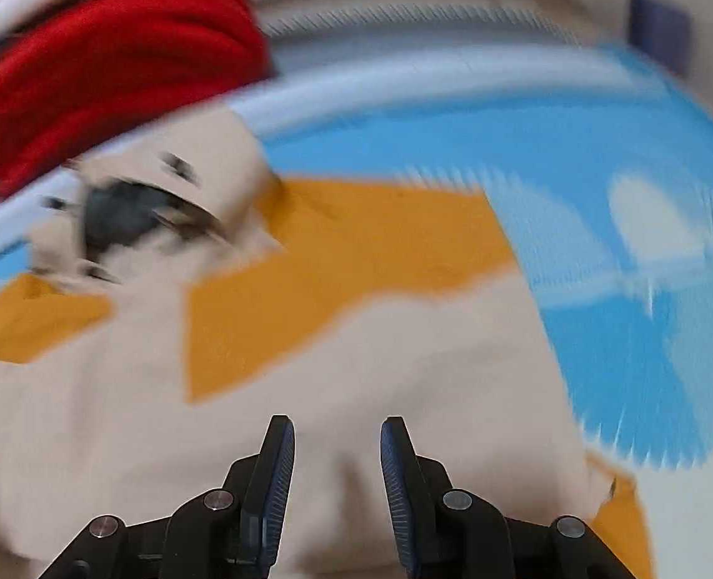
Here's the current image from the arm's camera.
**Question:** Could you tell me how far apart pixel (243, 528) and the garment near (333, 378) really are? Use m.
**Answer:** 0.137

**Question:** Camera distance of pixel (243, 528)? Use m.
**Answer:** 0.065

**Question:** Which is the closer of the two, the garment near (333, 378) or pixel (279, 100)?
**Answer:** garment near (333, 378)

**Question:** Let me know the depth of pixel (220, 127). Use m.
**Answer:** 0.304

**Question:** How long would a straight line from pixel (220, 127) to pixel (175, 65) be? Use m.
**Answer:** 0.268

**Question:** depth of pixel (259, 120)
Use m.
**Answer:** 0.445

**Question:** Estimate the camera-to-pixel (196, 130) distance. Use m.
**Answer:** 0.313

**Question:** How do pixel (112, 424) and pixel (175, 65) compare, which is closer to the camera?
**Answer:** pixel (112, 424)

